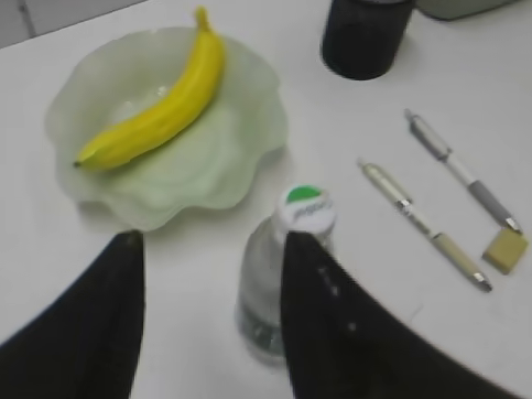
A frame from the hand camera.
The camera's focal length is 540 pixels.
**Question:** Quick sanity check: is the eraser located at (505, 250) closer than 0.8 m to the end effector tips? Answer yes or no.
**Answer:** Yes.

**Question:** Check which is nearer my gripper tips — the bottle or the pen located at (390, 189).
**Answer:** The bottle.

**Question:** Quick check: fingertips to the banana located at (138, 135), along the approach axis, how far?
**Answer:** Approximately 0.346 m.

**Question:** Need the left-right offset of the banana wrt the fingertips.
**Answer:** Left by 0.060 m.

